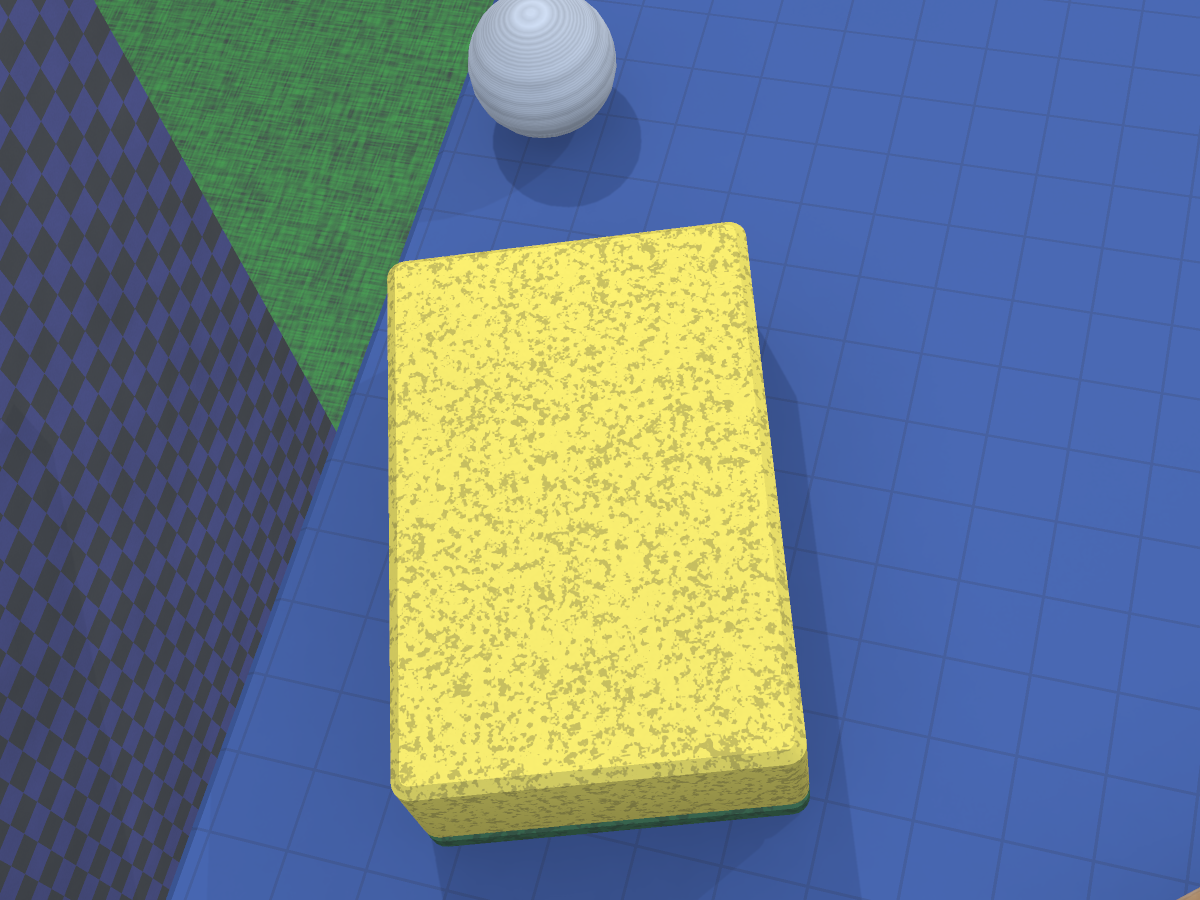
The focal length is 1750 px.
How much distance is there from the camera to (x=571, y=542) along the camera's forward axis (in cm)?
31.9

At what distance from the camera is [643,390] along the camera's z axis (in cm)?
33.1

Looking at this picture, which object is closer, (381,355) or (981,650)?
(981,650)

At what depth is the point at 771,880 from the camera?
322 mm

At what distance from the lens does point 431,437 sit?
0.33 meters

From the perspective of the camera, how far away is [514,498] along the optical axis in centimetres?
32.4

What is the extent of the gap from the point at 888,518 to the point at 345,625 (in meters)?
0.11

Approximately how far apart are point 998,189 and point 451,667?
0.17 metres

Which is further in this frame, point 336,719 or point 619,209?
point 619,209

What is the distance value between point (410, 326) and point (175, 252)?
445mm

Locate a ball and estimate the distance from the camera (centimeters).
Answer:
(542, 65), 37.7 centimeters

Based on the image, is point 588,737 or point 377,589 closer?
point 588,737

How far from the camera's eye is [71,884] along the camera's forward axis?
0.77 m

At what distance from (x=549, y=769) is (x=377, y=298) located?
853 millimetres

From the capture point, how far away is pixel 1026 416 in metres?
0.36

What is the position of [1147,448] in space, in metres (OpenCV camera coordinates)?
(0.110, 0.000, 0.351)

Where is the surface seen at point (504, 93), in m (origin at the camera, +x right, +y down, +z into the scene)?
(-0.021, -0.078, 0.382)

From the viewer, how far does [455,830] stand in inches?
12.64
